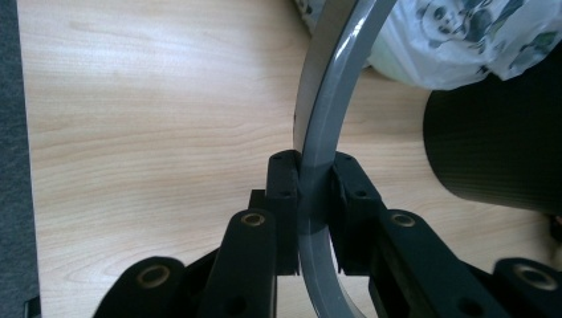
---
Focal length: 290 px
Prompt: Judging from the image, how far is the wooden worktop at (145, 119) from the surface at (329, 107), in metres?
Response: approx 0.243 m

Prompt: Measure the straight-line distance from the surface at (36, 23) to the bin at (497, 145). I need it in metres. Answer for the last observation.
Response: 0.463 m or so.

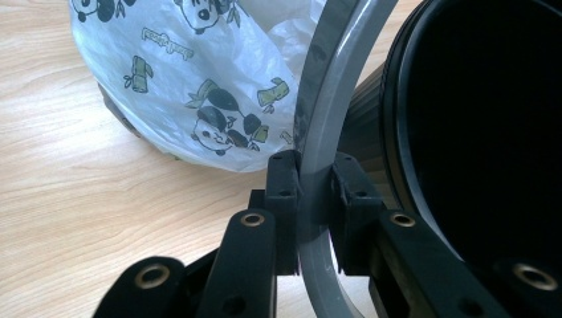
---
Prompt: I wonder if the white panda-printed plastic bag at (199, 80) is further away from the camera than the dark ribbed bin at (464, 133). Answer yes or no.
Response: No.

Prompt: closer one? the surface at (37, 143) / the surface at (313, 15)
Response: It looks like the surface at (313, 15) is nearer.

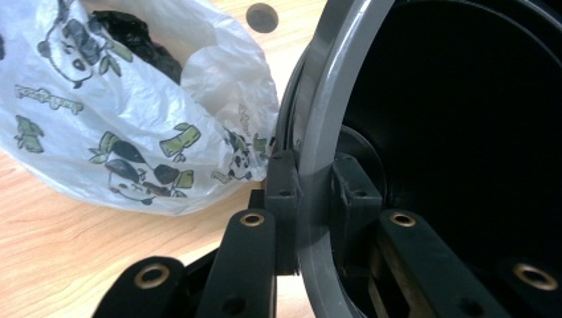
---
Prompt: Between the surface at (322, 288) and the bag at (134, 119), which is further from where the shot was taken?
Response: The bag at (134, 119) sits farther back.

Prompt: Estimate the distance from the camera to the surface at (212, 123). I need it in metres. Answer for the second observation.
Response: Somewhere near 0.259 m.

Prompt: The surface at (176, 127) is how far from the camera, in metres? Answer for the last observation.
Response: I'd say 0.206 m.

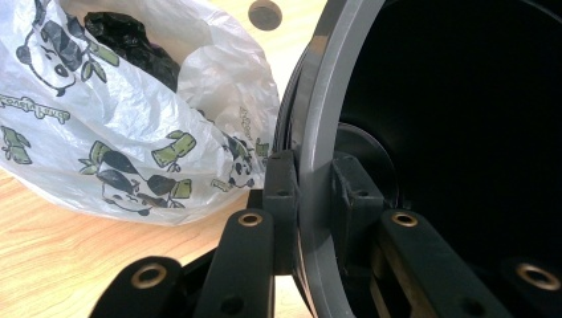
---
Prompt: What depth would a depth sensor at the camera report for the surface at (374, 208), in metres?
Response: 0.075 m, roughly.

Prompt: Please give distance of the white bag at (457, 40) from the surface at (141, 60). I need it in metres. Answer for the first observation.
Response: They're about 0.284 m apart.

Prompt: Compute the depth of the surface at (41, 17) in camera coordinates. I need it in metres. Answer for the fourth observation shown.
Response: That's 0.152 m.

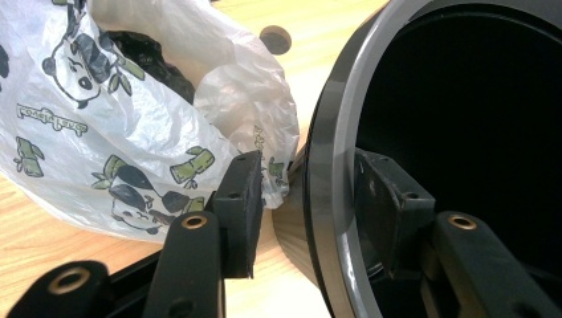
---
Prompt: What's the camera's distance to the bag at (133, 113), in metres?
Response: I'd estimate 0.168 m.

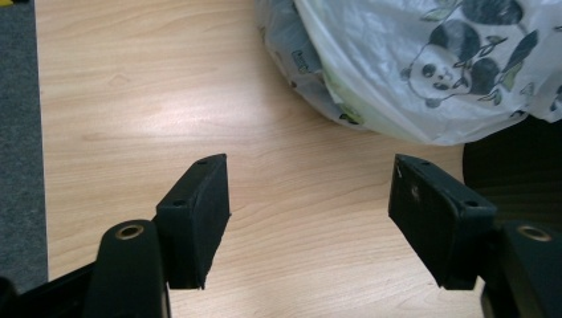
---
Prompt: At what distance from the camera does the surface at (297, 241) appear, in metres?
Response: Maybe 0.295 m.

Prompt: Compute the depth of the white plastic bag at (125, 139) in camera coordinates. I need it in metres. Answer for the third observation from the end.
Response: Its depth is about 0.179 m.

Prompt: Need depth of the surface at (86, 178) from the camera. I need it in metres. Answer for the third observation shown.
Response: It's 0.238 m away.

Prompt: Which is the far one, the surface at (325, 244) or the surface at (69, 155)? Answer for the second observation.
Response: The surface at (69, 155) is further.

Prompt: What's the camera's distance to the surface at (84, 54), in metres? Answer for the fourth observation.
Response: About 0.157 m from the camera.

